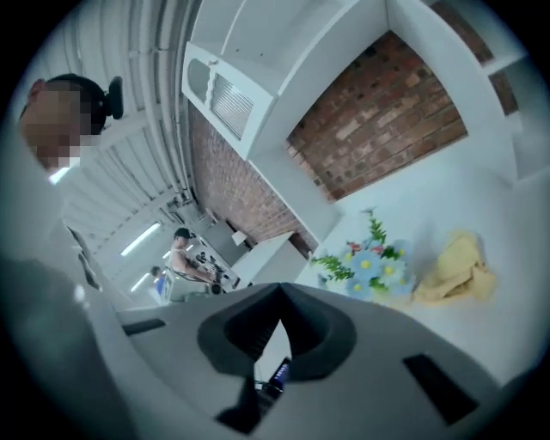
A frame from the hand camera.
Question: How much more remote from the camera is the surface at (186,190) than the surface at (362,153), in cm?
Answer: 187.7

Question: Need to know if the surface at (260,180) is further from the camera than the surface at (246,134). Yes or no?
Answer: yes

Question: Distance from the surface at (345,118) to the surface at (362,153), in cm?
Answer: 17.5

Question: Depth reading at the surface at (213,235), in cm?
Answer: 219.9

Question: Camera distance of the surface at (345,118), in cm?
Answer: 44.4

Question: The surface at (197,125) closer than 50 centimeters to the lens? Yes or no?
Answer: no

